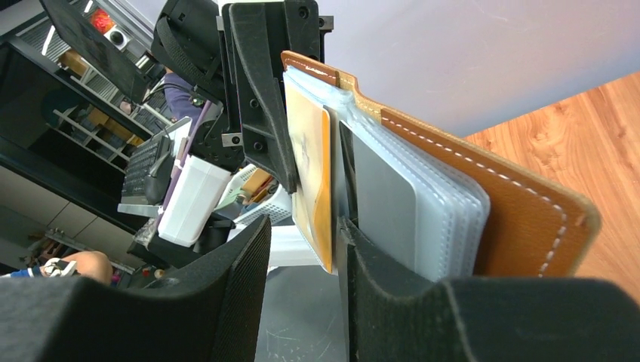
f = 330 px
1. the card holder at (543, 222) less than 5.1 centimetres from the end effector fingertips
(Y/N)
N
